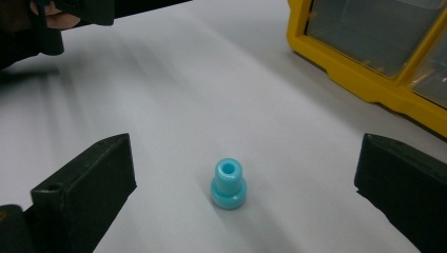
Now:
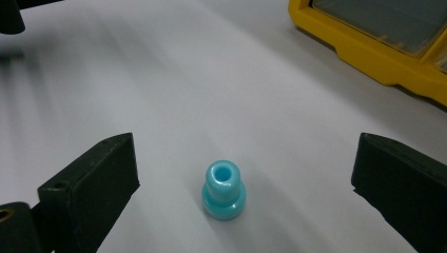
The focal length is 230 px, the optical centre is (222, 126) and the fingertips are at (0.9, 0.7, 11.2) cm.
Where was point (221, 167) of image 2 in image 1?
[227, 163]
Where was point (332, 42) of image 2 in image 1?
[324, 65]
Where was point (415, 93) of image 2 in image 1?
[393, 110]
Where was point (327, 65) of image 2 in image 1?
[319, 85]
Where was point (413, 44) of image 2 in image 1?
[391, 69]
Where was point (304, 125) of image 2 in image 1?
[298, 135]
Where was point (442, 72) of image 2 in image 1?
[413, 92]
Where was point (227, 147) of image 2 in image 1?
[231, 151]
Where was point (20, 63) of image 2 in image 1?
[56, 78]
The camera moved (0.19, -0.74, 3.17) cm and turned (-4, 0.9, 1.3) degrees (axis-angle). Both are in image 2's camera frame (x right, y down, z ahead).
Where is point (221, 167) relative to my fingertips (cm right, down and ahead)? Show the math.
In image 1: (227, 163)
Lens distortion: small
Corrected for the turn = (227, 163) rotated by (4, -0.9, -1.3) degrees = (224, 147)
Disparity in y = 147 - 167 = -20 px
Pixels from centre = 147 - 126 = 21 px
Depth = (focal length * move down - pixels from centre * move ahead) / disparity = (230 * (-0.74) - 21 * 3.17) / (-20) = (-170.2 - 66.57) / (-20) = -236.77 / (-20) = 11.8 cm
Right of the camera = (x - centre x) * depth / focal length = (221 - 222) * 11.8 / 230 = -0.1 cm
Down from the camera = (y - centre y) * depth / focal length = (167 - 126) * 11.8 / 230 = 2.1 cm
From the fingertips = (right, down, depth) - fingertips = (-0.1, 2.1, 11.8) - (0.9, 0.7, 11.2) = (-1.0, 1.4, 0.6) cm
Would closing now pinch that exact spot? maybe
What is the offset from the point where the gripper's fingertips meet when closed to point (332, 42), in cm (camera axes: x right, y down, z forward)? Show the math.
In image 1: (324, 65)
Lens distortion: small
Corrected for the turn = (324, 65) rotated by (4, -0.9, -1.3) degrees = (320, 46)
Disparity in x = 320 - 332 = -12 px
Pixels from centre = 320 - 222 = 98 px
Depth = (focal length * move right - pixels from centre * move ahead) / disparity = (230 * 0.19 - 98 * 3.17) / (-12) = (43.7 - 310.66) / (-12) = -266.96 / (-12) = 22.2 cm
Right of the camera = (x - centre x) * depth / focal length = (332 - 222) * 22.2 / 230 = 10.6 cm
Down from the camera = (y - centre y) * depth / focal length = (42 - 126) * 22.2 / 230 = -8.1 cm
From the fingertips = (right, down, depth) - fingertips = (10.6, -8.1, 22.2) - (0.9, 0.7, 11.2) = (9.7, -8.8, 11.0) cm
Would closing now pinch that exact spot? no
